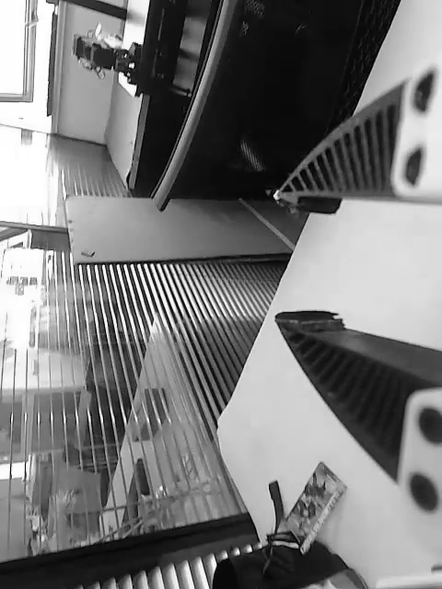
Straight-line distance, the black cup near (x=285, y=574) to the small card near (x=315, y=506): 85 mm.
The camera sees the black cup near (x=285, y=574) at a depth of 480 mm.
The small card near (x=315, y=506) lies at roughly 529 mm from the camera.
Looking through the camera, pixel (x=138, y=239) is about 1157 mm away.
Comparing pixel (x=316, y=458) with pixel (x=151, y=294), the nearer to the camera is pixel (x=316, y=458).
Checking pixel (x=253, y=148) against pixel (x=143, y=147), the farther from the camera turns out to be pixel (x=143, y=147).
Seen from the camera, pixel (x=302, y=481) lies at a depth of 585 mm.
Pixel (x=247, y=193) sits 1530 mm from the camera.
